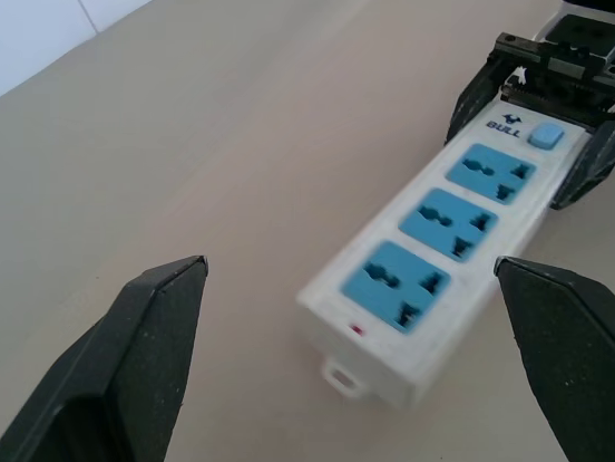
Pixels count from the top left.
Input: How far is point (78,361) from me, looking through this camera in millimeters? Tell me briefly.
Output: It's 61 mm away.
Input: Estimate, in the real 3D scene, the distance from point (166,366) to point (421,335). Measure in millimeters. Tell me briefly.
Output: I get 114 mm.
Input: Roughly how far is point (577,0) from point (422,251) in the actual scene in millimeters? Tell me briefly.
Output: About 183 mm apart.
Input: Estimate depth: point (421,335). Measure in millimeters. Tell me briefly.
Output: Roughly 165 mm.
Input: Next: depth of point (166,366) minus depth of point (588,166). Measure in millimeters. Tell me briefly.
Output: Estimated -140 mm.
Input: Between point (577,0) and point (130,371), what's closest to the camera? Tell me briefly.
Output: Point (130,371) is closer.
